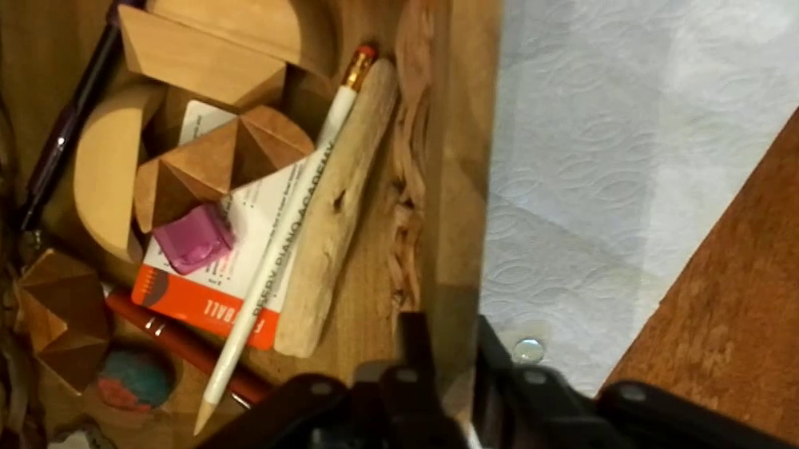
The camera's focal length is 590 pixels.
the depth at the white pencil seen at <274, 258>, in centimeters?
The distance from the camera to the white pencil seen at <274, 258> is 24.3 centimeters.

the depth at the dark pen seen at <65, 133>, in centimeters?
The distance from the camera to the dark pen seen at <65, 133> is 24.8 centimeters.

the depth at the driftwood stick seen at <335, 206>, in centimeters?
The distance from the camera to the driftwood stick seen at <335, 206> is 23.7 centimeters.

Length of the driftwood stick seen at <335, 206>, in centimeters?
Along its longest axis, the driftwood stick seen at <335, 206> measures 12.6 centimeters.

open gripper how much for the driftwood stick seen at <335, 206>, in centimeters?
The real width of the driftwood stick seen at <335, 206> is roughly 2.0 centimeters.

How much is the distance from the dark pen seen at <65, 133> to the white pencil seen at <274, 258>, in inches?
Going straight from the dark pen seen at <65, 133> to the white pencil seen at <274, 258> covers 4.1 inches.

